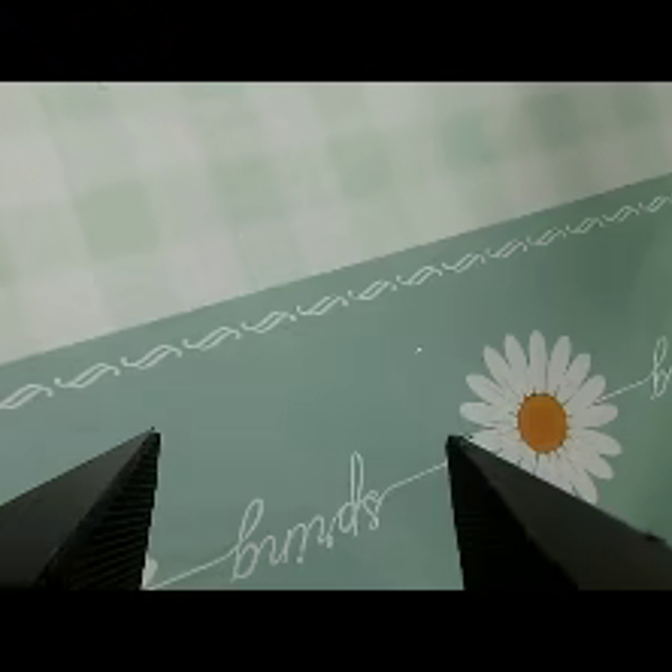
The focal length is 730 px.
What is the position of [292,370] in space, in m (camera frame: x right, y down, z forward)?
(-0.025, 0.020, 0.408)

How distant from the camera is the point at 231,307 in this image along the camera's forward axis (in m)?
0.402

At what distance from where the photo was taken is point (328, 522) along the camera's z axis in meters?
0.397

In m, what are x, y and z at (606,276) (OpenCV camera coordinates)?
(0.184, -0.040, 0.502)

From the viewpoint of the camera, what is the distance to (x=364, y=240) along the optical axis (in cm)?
44.0

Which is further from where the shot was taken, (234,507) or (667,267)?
(667,267)

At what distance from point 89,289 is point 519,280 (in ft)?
0.874

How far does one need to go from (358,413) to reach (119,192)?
0.180 meters

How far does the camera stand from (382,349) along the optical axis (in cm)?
43.0

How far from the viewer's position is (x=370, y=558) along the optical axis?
0.402 metres

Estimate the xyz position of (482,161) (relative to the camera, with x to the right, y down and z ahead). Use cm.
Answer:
(9.6, -11.4, 48.3)

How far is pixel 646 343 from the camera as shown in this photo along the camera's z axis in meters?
0.503

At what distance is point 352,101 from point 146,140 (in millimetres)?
132

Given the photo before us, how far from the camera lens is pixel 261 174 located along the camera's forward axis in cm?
42.4

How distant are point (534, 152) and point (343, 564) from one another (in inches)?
11.81

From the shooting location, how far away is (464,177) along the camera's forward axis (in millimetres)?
475

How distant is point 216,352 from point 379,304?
0.104 m

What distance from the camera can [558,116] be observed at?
0.513 metres

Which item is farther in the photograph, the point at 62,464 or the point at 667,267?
the point at 667,267

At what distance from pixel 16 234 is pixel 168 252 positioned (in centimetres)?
7.7

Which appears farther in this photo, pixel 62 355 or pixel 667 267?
pixel 667 267
